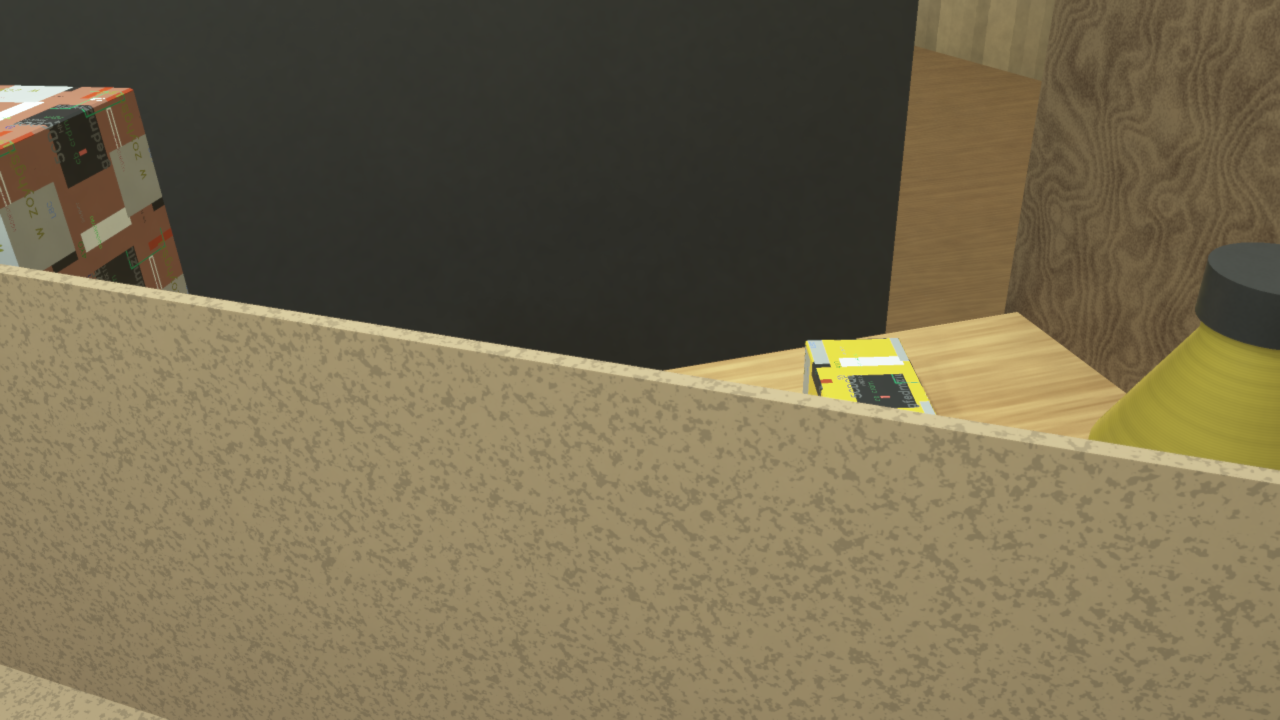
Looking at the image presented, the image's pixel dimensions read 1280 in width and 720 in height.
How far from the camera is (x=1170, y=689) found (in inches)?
8.07

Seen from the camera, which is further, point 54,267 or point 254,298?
point 254,298

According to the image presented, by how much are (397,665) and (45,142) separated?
194 mm

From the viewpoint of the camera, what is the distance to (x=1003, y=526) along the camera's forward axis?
201mm

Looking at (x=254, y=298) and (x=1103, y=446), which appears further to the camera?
(x=254, y=298)

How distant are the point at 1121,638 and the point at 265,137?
0.56 meters

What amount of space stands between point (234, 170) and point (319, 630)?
408mm

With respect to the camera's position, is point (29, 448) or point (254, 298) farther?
point (254, 298)

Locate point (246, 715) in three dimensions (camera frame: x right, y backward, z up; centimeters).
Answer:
(-12.7, -33.4, -11.5)

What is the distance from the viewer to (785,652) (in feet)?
0.78

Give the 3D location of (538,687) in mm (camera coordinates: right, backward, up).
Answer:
(-27, -274, -87)

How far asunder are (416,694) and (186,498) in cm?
8.5

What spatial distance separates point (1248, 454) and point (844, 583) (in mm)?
98

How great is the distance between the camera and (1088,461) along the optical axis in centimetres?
18.8

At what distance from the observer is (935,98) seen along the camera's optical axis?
155.49 inches

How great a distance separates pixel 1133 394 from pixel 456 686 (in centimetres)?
19.5

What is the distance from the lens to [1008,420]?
503 mm

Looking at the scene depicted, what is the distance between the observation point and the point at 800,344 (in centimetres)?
79.7

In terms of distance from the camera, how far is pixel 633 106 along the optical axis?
671 millimetres

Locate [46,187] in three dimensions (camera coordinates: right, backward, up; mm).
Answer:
(-184, -321, 54)

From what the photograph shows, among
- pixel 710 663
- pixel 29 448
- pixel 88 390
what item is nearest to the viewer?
pixel 710 663

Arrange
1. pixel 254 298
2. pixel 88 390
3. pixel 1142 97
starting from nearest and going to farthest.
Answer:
pixel 88 390 → pixel 1142 97 → pixel 254 298

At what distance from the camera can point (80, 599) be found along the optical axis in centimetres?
33.6
